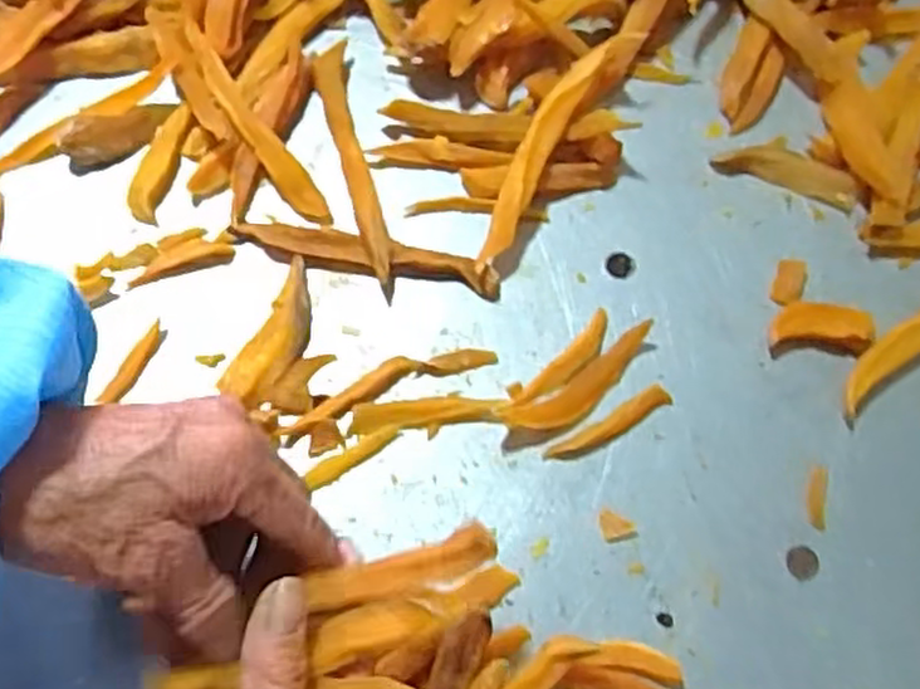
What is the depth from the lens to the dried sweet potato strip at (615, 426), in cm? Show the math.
Edge pixels: (550, 459), (665, 390)
Real size parallel to the image plane ≈ 6.5 cm
Size in pixels = √((665 - 550)² + (459 - 390)²) = 134 px
Focal length ≈ 890 px
Depth = focal length · real size / size in pixels = 890 · 6.5 / 134 = 43.2 cm
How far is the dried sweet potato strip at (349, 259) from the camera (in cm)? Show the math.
Edge pixels: (230, 227), (500, 283)
Real size parallel to the image plane ≈ 14.0 cm
Size in pixels = √((500 - 230)² + (283 - 227)²) = 276 px
Depth = focal length · real size / size in pixels = 890 · 14.0 / 276 = 45.1 cm
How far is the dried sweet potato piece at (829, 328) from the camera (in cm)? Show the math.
Edge pixels: (769, 328), (875, 327)
Real size parallel to the image plane ≈ 5.4 cm
Size in pixels = √((875 - 769)² + (328 - 327)²) = 106 px
Depth = focal length · real size / size in pixels = 890 · 5.4 / 106 = 45.3 cm
